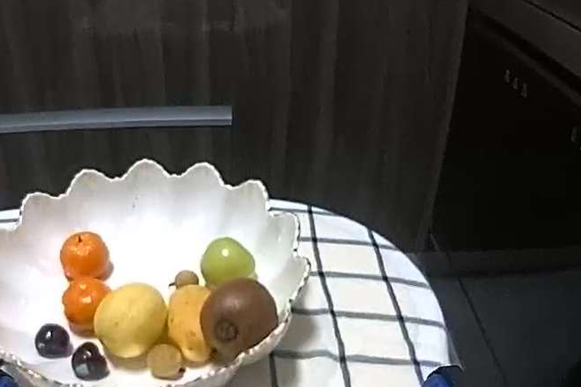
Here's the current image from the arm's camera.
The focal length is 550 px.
Question: Which direction, right or left, would a robot push the brown kiwi to get it to the white scalloped bowl located at (139,199)?
Options: right | left
Answer: left

Question: To get to the brown kiwi, which way along the depth axis does the dishwasher move, closer to the camera or farther from it?
Options: farther | closer
Answer: closer

Question: Compared with the brown kiwi, is the dishwasher further right or left in the photo?
Options: left | right
Answer: right

Question: in the photo, does the green fruit located at (227,261) have to go down or up to get to the dishwasher?
Options: down | up
Answer: up

Question: Image-space vertical direction needed to move the dishwasher onto the yellow lemon: up or down?
Options: down | up
Answer: down

Question: Toward the brown kiwi in the image: is the dishwasher moved up or down?
Options: up | down
Answer: down

